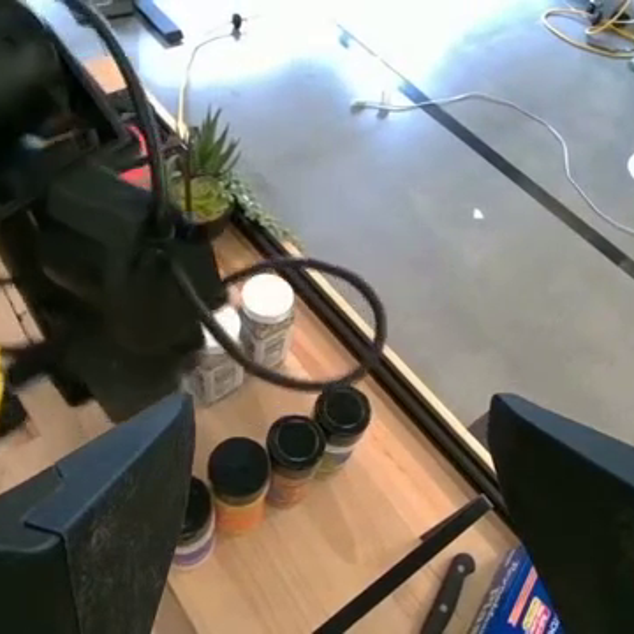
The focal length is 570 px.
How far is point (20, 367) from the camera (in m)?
0.344
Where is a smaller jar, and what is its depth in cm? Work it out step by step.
Position in the image: (266, 291)
Opposite edges: (245, 320), (293, 320)
Size in pixels = 293 - 245 = 48 px
Actual size ≈ 4.2 cm
Depth = focal length × actual size / size in pixels = 570 × 4.2 / 48 = 49.9 cm
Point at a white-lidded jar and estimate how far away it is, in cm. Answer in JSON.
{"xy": [219, 372], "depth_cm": 49.6}
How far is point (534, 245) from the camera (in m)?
1.908
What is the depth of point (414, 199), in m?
1.980
